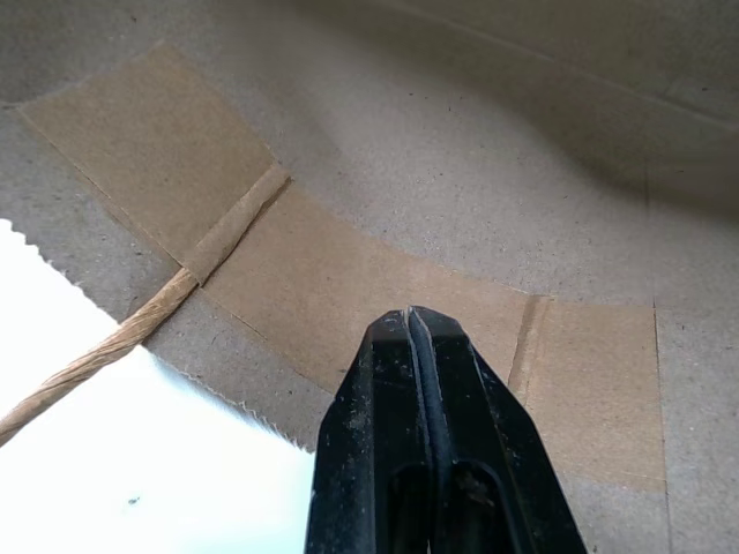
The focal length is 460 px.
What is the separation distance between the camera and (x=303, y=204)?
14.6 centimetres

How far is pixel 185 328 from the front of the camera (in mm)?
106

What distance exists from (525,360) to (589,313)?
0.029m

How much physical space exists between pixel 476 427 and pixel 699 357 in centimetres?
9.6

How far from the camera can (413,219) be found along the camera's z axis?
0.494 ft

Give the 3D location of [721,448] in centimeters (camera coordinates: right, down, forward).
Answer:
(8.3, 4.0, 10.4)

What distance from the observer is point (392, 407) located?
65 mm

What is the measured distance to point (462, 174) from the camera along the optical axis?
161 mm

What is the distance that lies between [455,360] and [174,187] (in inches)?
3.54

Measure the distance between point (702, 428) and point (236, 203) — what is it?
133mm

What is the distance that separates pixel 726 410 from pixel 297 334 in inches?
4.21

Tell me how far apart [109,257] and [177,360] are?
0.029 meters

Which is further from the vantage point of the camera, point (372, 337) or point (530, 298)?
point (530, 298)

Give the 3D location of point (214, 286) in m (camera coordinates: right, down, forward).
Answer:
(-0.038, 0.003, 0.115)

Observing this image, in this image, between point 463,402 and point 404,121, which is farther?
point 404,121

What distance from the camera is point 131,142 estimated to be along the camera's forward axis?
0.399 feet

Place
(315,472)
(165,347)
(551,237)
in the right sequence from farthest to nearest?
(551,237) > (165,347) > (315,472)

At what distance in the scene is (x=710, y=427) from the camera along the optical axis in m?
0.108

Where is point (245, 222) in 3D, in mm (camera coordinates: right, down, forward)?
(-34, -16, 130)

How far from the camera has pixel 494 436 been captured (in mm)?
61

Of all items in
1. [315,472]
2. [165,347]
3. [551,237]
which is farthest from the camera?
[551,237]

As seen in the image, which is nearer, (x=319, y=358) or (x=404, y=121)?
(x=319, y=358)

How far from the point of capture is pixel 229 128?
14.5cm
